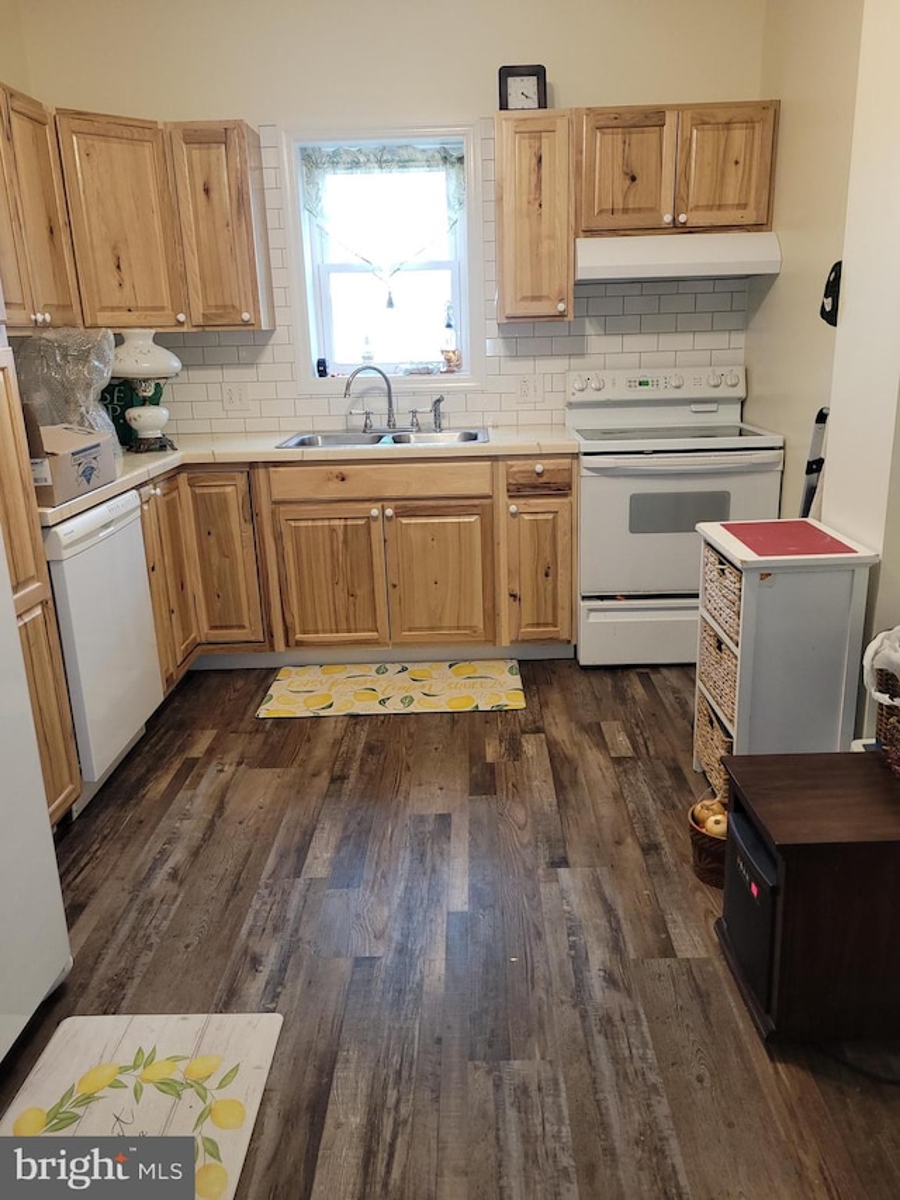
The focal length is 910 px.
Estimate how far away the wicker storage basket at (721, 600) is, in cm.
255.9
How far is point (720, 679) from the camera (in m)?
2.625
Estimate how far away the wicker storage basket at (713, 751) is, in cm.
272.2
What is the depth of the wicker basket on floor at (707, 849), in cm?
229.9
